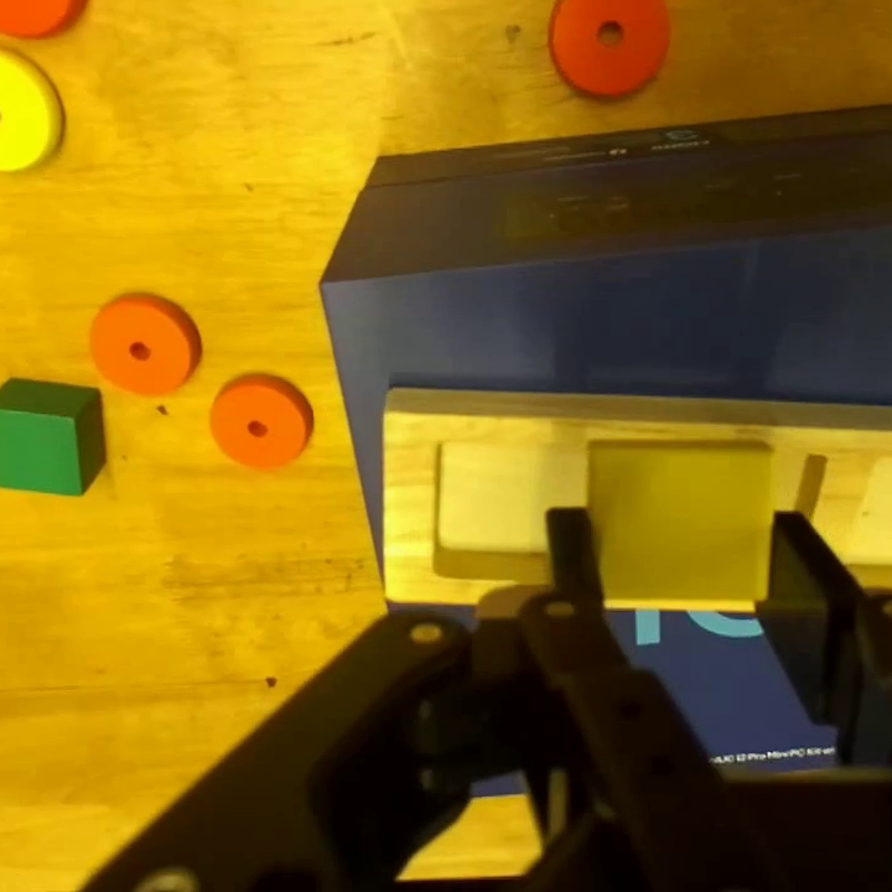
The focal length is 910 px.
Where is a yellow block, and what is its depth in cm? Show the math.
Position in the image: (679, 493)
Edge pixels: (594, 524), (771, 524)
Size in the image = 771 - 594 = 177 px
Real size ~ 3.1 cm
Distance from the camera = focal length * real size / size in the image = 910 * 3.1 / 177 = 15.9 cm
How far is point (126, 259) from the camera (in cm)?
31.5
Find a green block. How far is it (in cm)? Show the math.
Position in the image: (41, 416)
Edge pixels: (38, 490), (50, 383)
Size in the image = sqrt((50 - 38)**2 + (490 - 383)**2) = 108 px
Real size ~ 3.9 cm
Distance from the camera = focal length * real size / size in the image = 910 * 3.9 / 108 = 32.9 cm
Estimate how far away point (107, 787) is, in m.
0.45
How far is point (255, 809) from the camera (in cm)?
8.8
